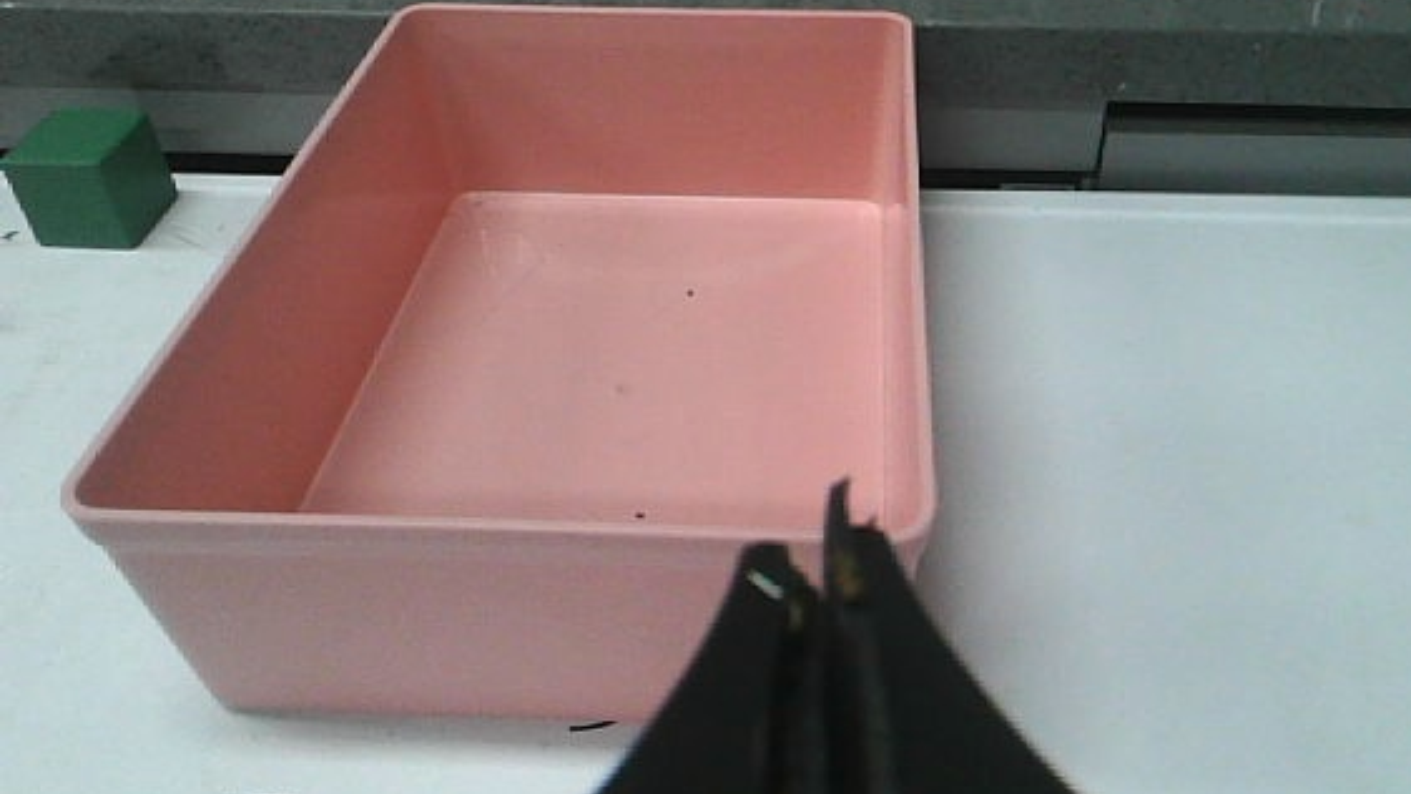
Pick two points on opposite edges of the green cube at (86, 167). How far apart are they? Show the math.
Actual size ≈ 7.5 cm
Edge pixels: (58, 110), (126, 247)
Size in pixels = √((126 − 58)² + (247 − 110)²) = 153 px
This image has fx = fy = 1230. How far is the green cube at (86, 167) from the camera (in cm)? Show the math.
Depth = focal length × actual size / size in pixels = 1230 × 7.5 / 153 = 60.3 cm
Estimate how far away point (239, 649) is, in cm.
37.4
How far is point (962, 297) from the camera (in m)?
0.572
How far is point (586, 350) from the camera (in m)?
0.536
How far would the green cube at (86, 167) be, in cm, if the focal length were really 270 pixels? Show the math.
Depth = focal length × actual size / size in pixels = 270 × 7.5 / 153 = 13.2 cm
